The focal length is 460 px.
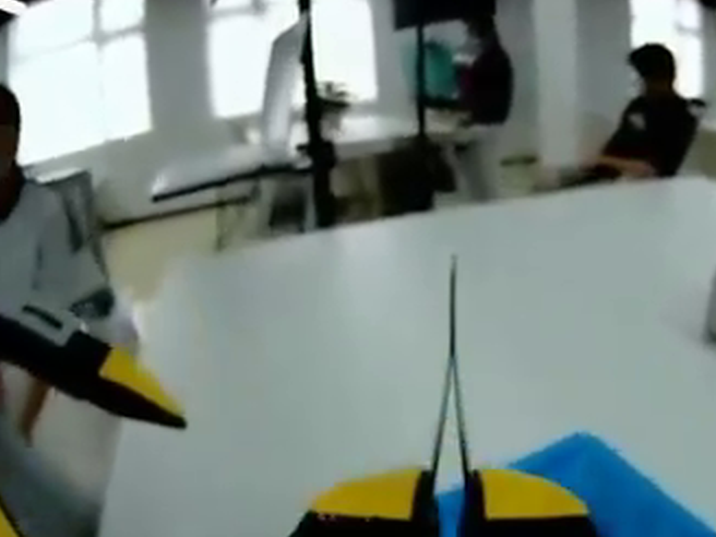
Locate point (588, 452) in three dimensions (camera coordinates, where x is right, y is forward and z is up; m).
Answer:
(0.108, 0.193, -0.093)

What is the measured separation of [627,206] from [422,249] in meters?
0.402

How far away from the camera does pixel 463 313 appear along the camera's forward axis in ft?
1.474

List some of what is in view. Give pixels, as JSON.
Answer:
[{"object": "thin metal tweezers", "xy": [450, 376]}]

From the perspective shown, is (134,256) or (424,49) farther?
(134,256)

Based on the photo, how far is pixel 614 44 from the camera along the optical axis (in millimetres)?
3135

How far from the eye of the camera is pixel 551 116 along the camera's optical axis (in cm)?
362.5

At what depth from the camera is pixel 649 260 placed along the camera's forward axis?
1.634 feet

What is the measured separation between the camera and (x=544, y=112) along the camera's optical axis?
368.1 centimetres

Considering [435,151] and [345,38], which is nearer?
[435,151]

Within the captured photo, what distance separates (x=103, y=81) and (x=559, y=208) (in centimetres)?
421.4

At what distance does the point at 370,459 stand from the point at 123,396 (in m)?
0.162

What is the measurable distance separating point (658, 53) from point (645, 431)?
6.110ft

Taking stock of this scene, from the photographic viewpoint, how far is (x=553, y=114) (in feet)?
11.780

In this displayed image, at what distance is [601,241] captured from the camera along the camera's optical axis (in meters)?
0.574

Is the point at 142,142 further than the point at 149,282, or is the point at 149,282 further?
the point at 142,142

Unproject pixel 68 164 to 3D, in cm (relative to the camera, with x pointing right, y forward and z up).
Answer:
(-279.0, 368.7, 89.3)

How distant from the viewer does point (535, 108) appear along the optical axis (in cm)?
405.0
